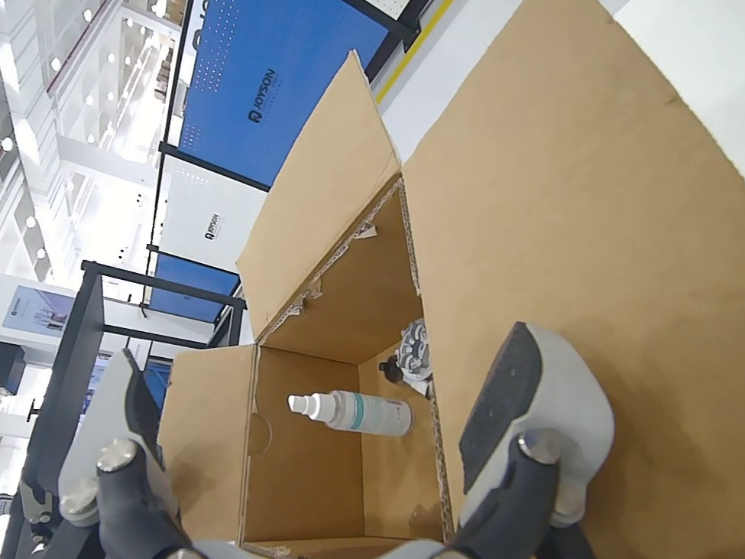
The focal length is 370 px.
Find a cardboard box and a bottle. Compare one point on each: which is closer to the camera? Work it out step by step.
Cardboard box: at (565, 197), depth ≈ 13.3 cm
Bottle: at (344, 411), depth ≈ 35.7 cm
Compare the depths: 13.3 < 35.7
Closer to the camera: cardboard box
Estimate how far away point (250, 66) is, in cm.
205.5
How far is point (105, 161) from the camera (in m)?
4.87
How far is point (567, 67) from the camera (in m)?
0.14
